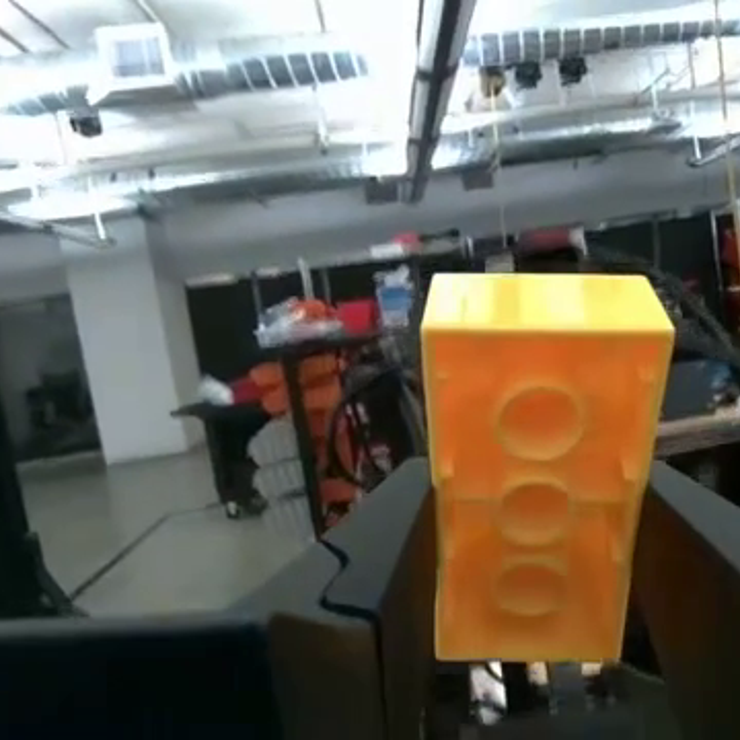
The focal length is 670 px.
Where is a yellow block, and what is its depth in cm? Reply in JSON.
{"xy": [547, 346], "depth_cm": 8.6}
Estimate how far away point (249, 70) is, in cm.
352.4
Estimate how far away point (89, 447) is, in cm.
521.6
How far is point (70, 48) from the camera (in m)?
3.39
